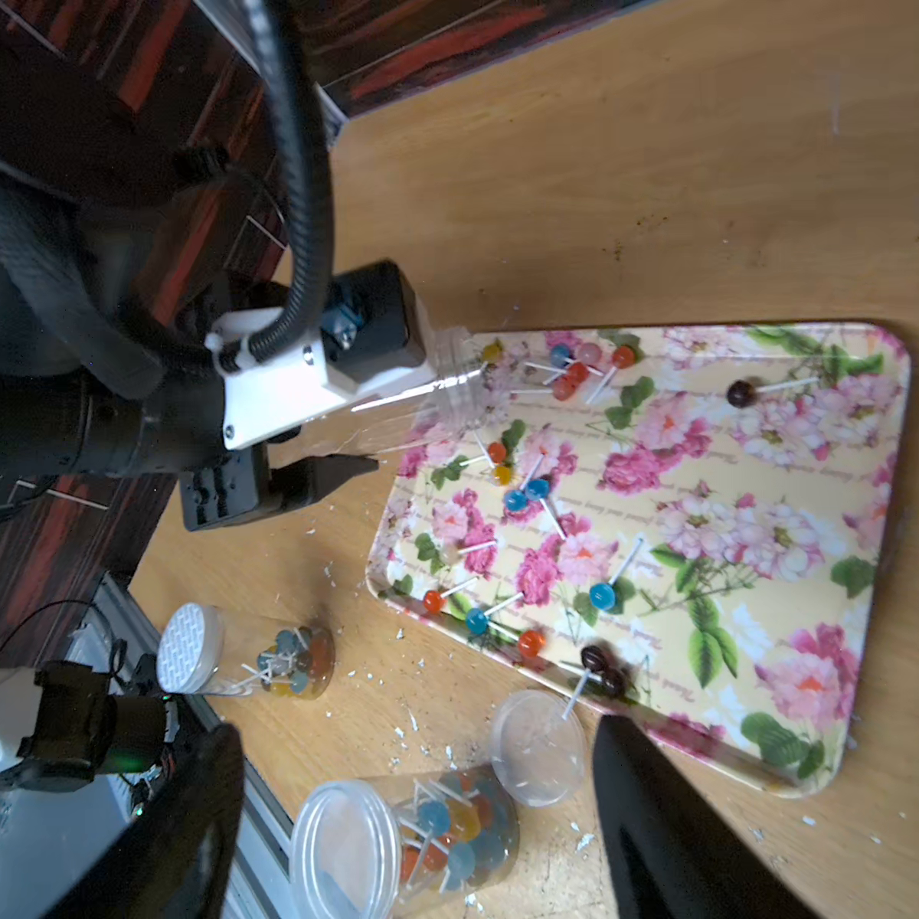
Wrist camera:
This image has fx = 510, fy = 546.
how far to the floral tray at (748, 492) from the fingertips

24.9 centimetres.

Is the translucent lid at (539, 744) at a distance of less than 30 centimetres from the tips of the gripper fingers? Reply YES or NO.

YES.

